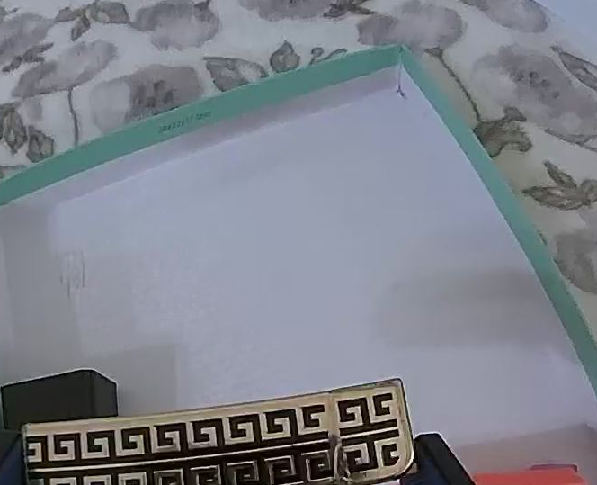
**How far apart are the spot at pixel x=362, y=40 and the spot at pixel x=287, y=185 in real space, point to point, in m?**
0.115

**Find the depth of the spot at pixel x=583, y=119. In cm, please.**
27.6

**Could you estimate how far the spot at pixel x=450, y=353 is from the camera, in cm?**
21.4

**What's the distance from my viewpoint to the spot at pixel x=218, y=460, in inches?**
3.7

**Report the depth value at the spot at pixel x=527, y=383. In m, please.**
0.206

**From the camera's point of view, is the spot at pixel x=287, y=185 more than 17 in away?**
no

